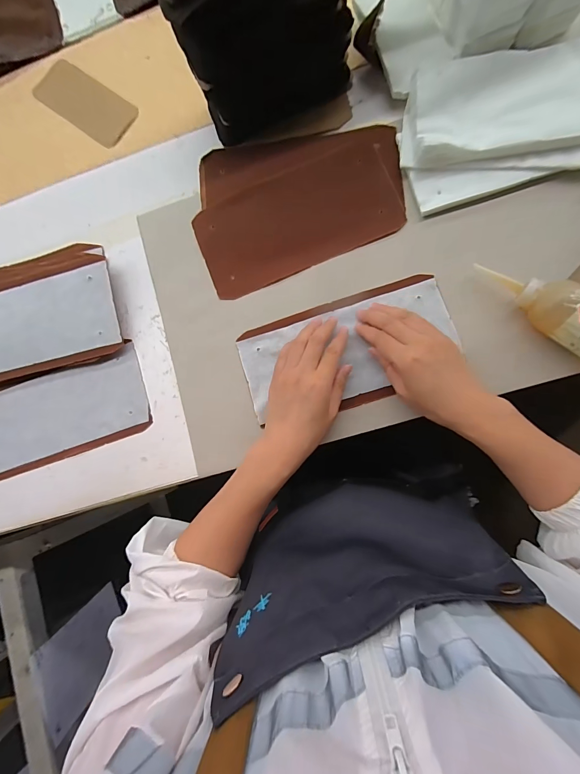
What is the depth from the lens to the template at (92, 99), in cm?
48.5
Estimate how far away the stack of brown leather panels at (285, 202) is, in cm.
43.7
